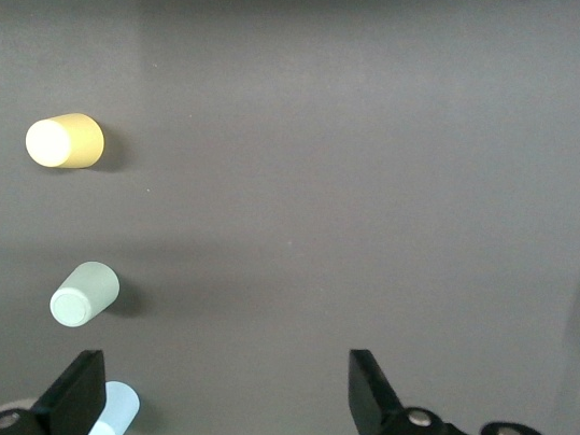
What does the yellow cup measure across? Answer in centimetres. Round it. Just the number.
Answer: 7
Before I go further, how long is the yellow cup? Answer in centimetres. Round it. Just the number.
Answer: 10
